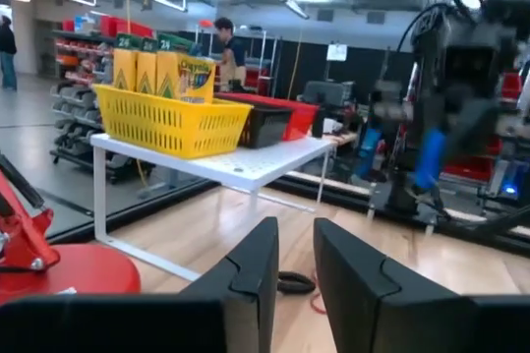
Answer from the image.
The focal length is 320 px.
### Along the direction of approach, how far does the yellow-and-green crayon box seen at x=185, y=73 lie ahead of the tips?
Approximately 0.266m.

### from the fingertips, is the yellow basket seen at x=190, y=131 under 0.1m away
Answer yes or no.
No.

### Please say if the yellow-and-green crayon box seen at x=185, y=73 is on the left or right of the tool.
Left.

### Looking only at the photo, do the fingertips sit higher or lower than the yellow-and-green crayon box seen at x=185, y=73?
Lower.

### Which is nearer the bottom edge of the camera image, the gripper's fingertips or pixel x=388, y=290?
Pixel x=388, y=290.

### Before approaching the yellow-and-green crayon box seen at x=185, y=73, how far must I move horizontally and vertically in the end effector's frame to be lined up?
Left by 0.101m, then up by 0.045m.

